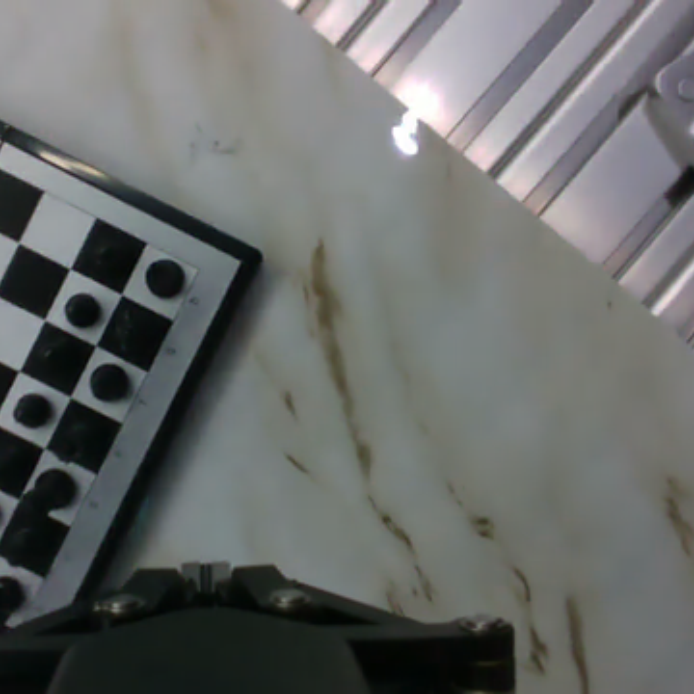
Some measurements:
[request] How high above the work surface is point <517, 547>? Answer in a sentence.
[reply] Its height is 0.000 m.
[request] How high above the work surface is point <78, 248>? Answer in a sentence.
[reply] It's 0.016 m up.
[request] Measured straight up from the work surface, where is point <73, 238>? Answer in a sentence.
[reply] Its height is 0.016 m.
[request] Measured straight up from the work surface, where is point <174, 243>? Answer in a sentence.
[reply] Its height is 0.016 m.
